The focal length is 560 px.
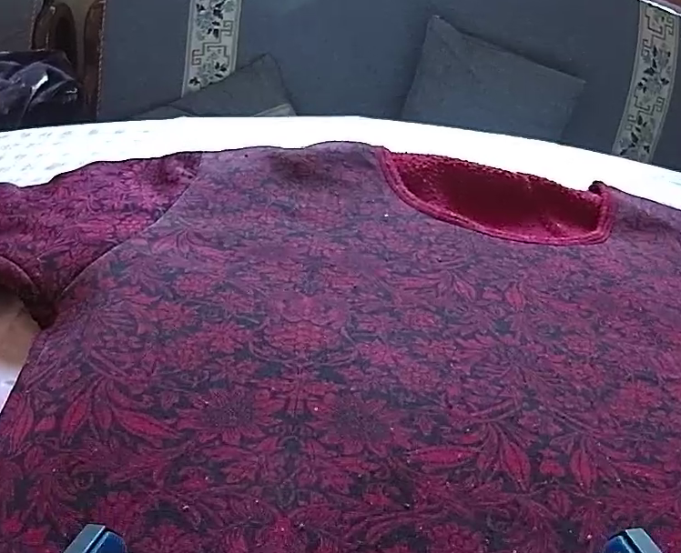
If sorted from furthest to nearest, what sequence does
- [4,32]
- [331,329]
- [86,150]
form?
[4,32], [86,150], [331,329]

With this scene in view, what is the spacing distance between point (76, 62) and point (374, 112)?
67.5 centimetres

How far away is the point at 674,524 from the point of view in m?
0.132

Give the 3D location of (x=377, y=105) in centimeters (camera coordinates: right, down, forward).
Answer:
(7.2, -35.0, 112.0)

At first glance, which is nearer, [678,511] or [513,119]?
[678,511]

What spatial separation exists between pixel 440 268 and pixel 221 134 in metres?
0.255

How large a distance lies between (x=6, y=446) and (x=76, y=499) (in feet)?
0.129

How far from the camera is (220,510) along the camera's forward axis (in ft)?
0.420

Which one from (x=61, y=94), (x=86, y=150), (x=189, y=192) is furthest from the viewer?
(x=61, y=94)

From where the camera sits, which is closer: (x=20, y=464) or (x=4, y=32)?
(x=20, y=464)

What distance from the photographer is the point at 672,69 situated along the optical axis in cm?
105.4

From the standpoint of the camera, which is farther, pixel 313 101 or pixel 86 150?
pixel 313 101

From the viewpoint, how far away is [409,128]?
48.4cm

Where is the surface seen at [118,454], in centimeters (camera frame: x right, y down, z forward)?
(-6.1, 4.6, 14.0)

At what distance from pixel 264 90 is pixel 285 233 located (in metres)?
0.924

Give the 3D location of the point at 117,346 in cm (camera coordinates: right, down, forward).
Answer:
(-7.4, 2.1, 17.7)

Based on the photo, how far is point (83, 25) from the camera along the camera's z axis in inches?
44.37

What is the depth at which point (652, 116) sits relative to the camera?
3.595 ft

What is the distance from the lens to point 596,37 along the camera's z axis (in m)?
1.042

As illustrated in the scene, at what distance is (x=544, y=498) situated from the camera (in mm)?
139

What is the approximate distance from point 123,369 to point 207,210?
0.122m

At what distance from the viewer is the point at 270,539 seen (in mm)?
122

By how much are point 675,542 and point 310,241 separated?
193 mm
